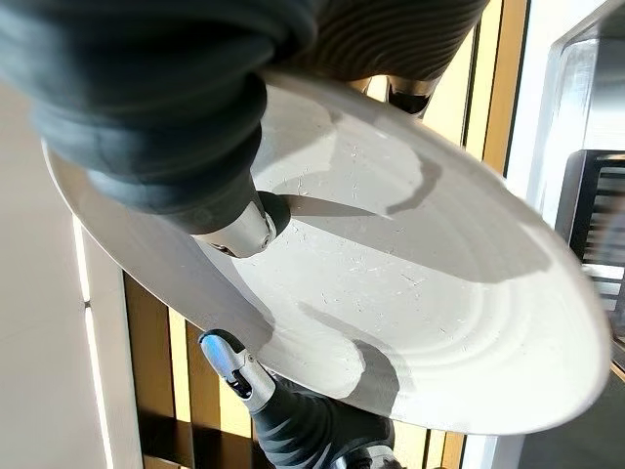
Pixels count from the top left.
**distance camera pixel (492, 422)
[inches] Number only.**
5.4

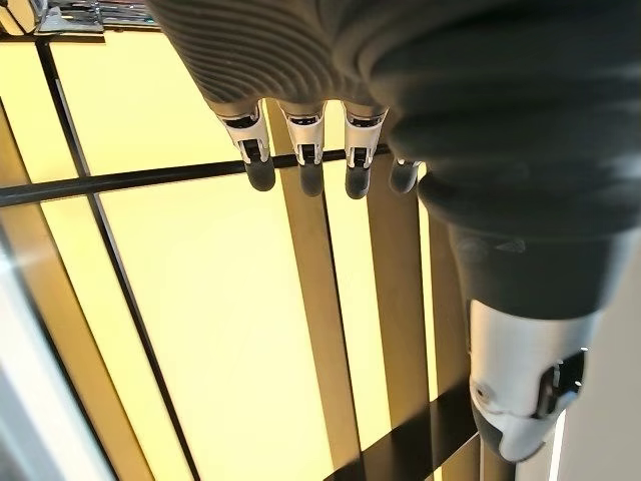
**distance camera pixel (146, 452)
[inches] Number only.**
13.5

